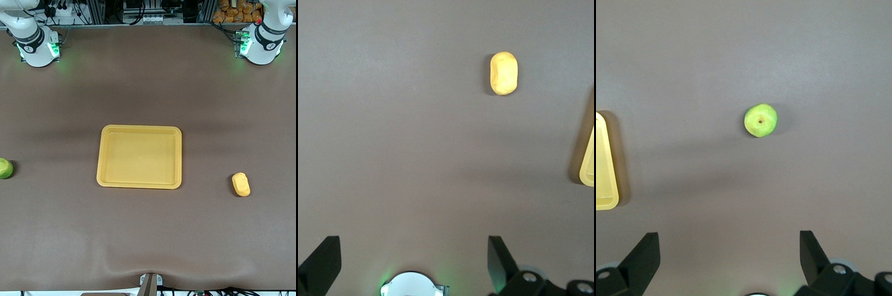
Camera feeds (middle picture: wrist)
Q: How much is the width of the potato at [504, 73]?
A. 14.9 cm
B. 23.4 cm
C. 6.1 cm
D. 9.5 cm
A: C.
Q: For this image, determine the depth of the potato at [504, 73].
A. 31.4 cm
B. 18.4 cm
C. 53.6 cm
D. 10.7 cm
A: C.
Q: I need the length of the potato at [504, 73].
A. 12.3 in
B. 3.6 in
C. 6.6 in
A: B.
